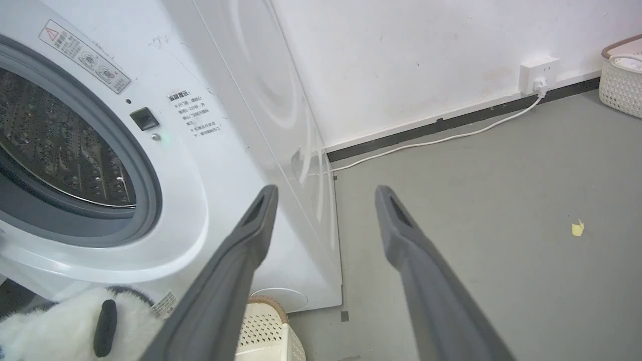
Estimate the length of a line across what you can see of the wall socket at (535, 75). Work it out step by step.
Real size ≈ 10.5 cm
Edges: (519, 75), (557, 75)
Size in pixels = 557 - 519 = 38 px
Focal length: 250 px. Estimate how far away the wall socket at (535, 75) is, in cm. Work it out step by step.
Distance = focal length × real size / size in pixels = 250 × 10.5 / 38 = 69.1 cm
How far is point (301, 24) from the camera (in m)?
0.650
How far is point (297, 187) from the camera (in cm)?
40.2
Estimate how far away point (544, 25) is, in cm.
65.3
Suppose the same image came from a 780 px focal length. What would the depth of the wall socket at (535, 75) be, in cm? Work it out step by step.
Distance = focal length × real size / size in pixels = 780 × 10.5 / 38 = 215.5 cm
